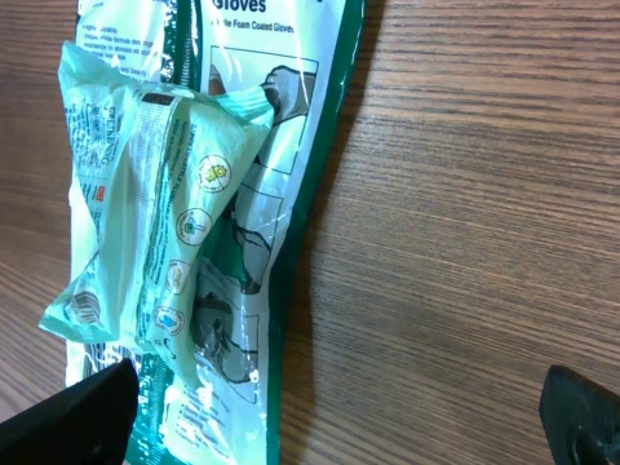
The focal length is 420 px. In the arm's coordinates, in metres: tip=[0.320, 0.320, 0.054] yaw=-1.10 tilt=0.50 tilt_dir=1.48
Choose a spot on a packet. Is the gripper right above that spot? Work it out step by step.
Packet: at (273, 44)
Going straight down, the gripper lands at: (414, 299)
Offset right in the picture ≈ -0.048 m
Offset up in the picture ≈ 0.089 m
Picture right, in the arm's axes = (cos(yaw), sin(yaw)) = (cos(-1.10), sin(-1.10)) = (0.454, -0.891)
Picture up, in the arm's axes = (-sin(yaw), cos(yaw)) = (0.891, 0.454)
Move = offset right · picture right + offset up · picture up = -0.048 · (0.454, -0.891) + 0.089 · (0.891, 0.454) = (0.058, 0.083) m
New position = tip + move = (0.320, 0.320) + (0.058, 0.083) = (0.378, 0.403) m
Distance to move = √(0.058² + 0.083²) = 0.101 m
Lined up (within 0.02 m)? 0.101 ≥ 0.02, so no
